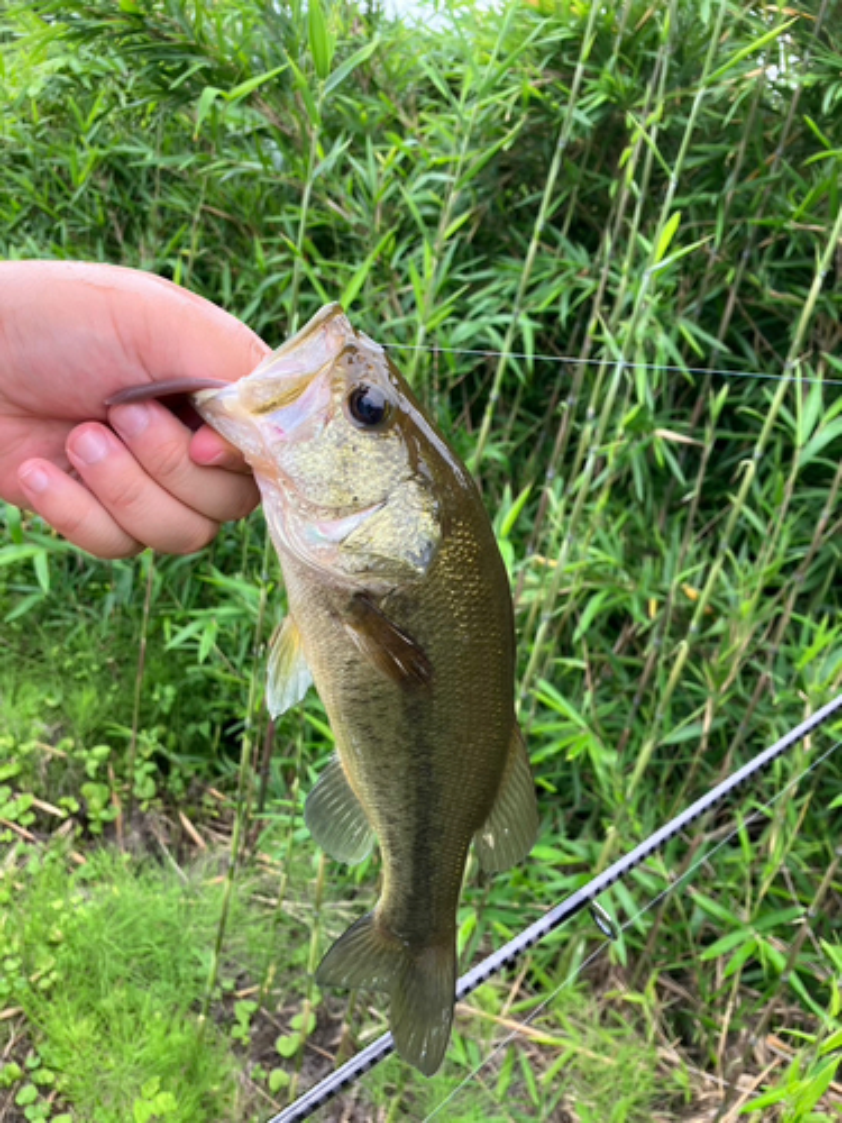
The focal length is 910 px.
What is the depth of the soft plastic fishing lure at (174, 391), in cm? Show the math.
Endpoints: (106, 399), (227, 382)
True size ~ 4.0 cm
Size in the image = sqrt((227 - 106)**2 + (399 - 382)**2) = 122 px
Depth = focal length * true size / size in the image = 910 * 4.0 / 122 = 29.8 cm
